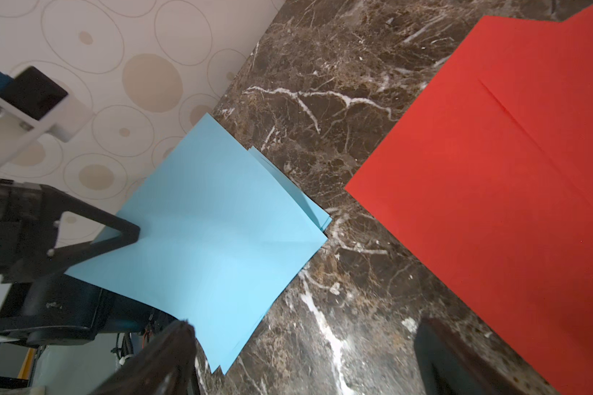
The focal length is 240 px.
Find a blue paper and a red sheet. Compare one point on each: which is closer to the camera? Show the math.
Blue paper: at (228, 241), depth: about 25.4 cm
Red sheet: at (462, 186), depth: about 18.0 cm
Comparison: 18.0 < 25.4
Answer: red sheet
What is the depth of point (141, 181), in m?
0.57
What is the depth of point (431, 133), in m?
0.21
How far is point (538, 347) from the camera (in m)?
0.13
